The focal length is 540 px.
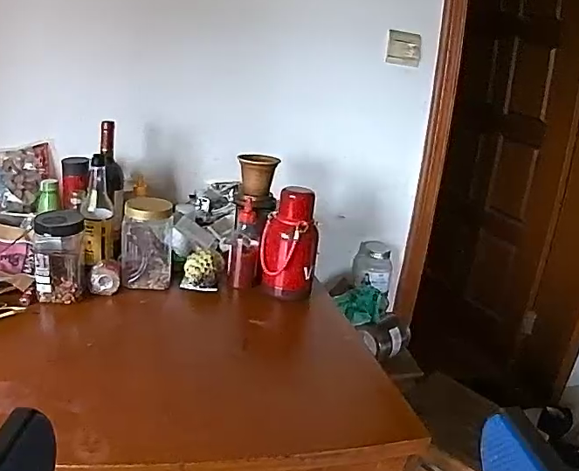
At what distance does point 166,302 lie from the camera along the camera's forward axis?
92.7 cm

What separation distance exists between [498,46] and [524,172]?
52.5 cm

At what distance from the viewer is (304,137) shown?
1265 millimetres

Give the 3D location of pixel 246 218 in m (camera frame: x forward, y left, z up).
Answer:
(1.002, 0.079, 0.031)

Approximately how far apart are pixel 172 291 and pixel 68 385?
33.0cm

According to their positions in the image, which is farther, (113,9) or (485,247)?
(485,247)

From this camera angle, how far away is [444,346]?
2.274 m

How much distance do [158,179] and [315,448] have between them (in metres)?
0.786

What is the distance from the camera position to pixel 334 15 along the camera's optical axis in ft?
3.840

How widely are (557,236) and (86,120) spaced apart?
1641 millimetres

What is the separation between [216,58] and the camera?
45.10 inches

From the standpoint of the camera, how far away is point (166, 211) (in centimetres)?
95.1

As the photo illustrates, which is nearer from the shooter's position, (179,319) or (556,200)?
(179,319)

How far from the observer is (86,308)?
2.879ft

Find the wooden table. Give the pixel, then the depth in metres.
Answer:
[146, 401], 0.663 metres

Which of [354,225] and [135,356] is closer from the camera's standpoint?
[135,356]

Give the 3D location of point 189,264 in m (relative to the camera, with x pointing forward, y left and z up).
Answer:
(0.987, 0.186, -0.053)

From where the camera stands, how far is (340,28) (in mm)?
1185
